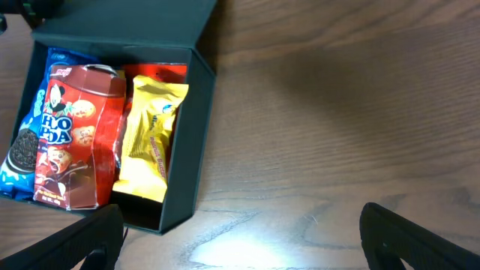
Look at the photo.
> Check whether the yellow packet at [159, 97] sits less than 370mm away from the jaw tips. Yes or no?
yes
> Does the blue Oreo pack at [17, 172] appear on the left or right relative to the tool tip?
left
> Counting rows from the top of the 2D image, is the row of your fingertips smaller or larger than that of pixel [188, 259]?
smaller
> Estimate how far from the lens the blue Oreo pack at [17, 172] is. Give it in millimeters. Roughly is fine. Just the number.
246
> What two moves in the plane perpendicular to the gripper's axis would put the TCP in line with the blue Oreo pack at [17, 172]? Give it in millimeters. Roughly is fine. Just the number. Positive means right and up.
-226, -67
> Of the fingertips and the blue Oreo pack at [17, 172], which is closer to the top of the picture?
the blue Oreo pack at [17, 172]
